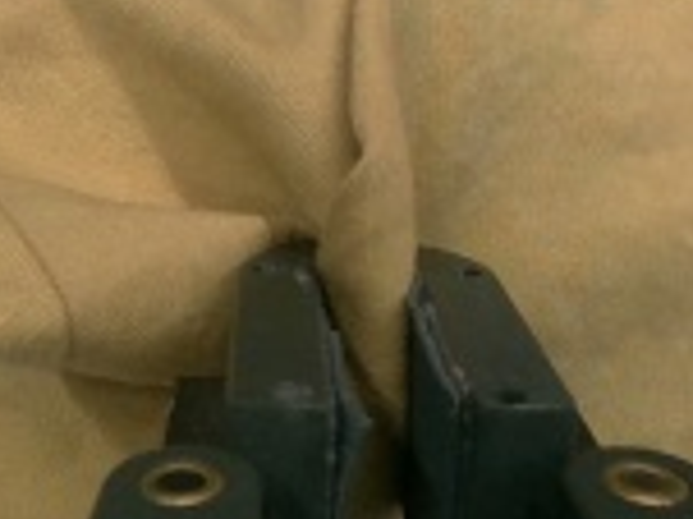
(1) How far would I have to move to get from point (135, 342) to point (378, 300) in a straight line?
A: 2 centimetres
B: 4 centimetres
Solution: A
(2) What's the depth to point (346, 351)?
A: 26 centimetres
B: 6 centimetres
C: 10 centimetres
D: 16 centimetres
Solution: C
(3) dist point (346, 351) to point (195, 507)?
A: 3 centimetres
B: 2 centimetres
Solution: A
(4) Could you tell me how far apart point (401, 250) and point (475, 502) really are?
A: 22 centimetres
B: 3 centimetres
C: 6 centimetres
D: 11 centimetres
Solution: B
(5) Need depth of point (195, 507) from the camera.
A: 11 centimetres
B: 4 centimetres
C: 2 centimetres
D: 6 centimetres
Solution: D
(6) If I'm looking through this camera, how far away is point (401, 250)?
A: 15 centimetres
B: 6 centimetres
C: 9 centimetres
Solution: C
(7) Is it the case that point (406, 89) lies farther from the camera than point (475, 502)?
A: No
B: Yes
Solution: B
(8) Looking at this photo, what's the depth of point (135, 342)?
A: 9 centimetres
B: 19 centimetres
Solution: A
